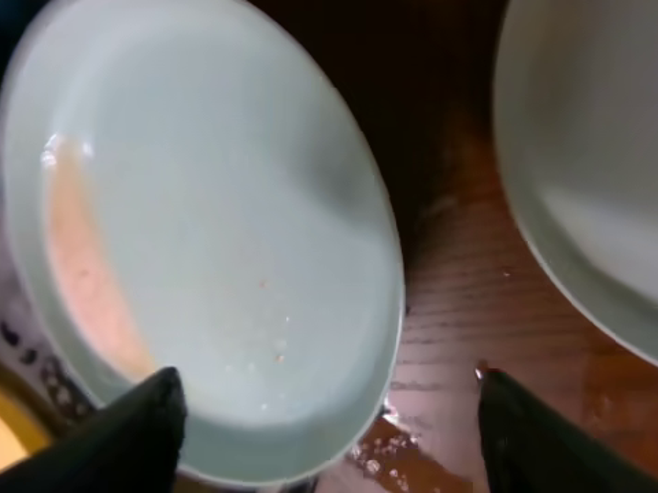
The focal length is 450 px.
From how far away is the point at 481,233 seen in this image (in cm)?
16.2

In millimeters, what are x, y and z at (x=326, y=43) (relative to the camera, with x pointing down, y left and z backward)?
(-75, 1, -163)

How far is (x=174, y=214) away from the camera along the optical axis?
190 millimetres

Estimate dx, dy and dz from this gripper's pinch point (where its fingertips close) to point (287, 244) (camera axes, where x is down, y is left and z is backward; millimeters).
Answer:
(-35, 16, -83)

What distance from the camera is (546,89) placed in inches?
5.60

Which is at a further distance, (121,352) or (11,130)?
(121,352)

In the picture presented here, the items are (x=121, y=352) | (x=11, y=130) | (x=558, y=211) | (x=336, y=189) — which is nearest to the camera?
(x=558, y=211)

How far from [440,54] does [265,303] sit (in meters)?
0.117

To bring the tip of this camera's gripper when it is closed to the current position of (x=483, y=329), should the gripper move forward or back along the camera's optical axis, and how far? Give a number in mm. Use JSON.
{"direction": "forward", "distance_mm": 74}

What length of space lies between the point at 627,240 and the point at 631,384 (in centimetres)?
5.4

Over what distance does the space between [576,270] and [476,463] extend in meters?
0.092

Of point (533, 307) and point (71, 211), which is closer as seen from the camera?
point (533, 307)

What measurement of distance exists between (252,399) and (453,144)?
13.6cm

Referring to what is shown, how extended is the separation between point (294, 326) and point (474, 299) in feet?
0.239

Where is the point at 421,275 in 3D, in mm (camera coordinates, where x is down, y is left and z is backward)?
(11, -35, -172)

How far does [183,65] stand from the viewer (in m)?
0.171

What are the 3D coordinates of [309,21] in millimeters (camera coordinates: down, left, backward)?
(-83, 7, -163)

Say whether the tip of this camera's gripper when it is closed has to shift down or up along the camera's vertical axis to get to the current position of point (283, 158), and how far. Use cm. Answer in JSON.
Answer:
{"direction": "up", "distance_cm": 6.8}

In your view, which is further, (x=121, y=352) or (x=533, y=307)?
(x=121, y=352)

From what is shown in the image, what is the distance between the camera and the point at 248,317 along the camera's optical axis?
0.191m

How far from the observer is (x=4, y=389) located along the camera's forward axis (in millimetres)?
245

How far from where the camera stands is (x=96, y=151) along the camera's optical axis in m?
0.194

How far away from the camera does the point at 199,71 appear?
0.170 metres

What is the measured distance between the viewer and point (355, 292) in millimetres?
175

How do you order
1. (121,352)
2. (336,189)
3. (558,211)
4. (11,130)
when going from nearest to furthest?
(558,211)
(336,189)
(11,130)
(121,352)

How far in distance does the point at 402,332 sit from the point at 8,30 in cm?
21.8

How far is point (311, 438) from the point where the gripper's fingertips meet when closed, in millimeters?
105
